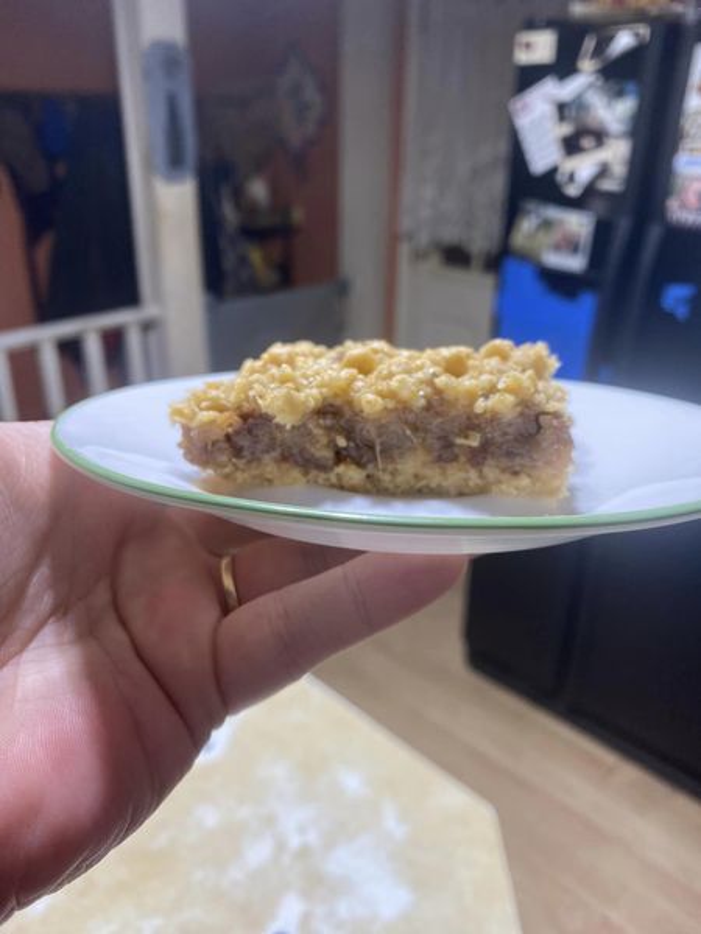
* **length (the crumble topping seen at (377, 383)):** 3.5in.
* **Euclidean the crumble topping seen at (377, 383)–the gold ring seen at (229, 584):** 2.6in.
